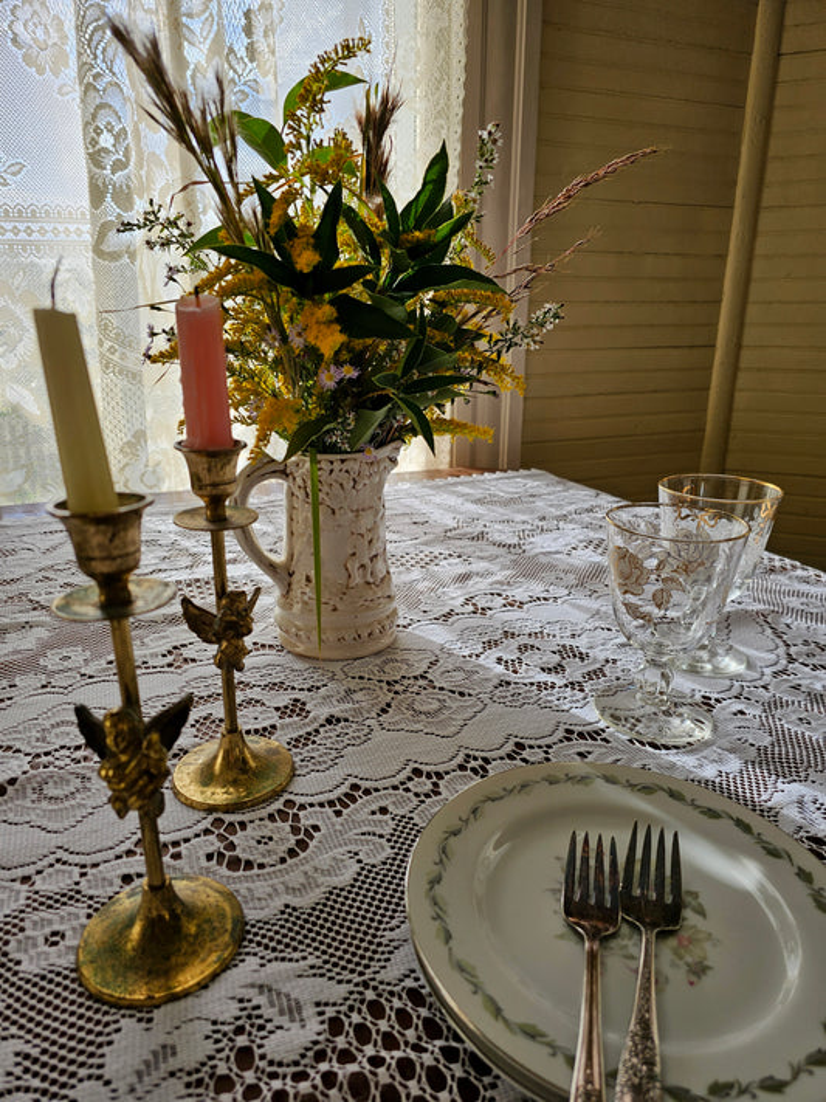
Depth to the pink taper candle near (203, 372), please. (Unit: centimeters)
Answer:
~46.8 centimeters.
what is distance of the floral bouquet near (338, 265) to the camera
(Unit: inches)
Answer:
~25.2 inches.
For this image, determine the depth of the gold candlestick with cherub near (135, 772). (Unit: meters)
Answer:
~0.396 meters.
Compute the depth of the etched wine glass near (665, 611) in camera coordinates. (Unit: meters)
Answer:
~0.606 meters.
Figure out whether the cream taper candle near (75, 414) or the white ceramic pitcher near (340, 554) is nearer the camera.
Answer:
The cream taper candle.
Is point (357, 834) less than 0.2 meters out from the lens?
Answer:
No.
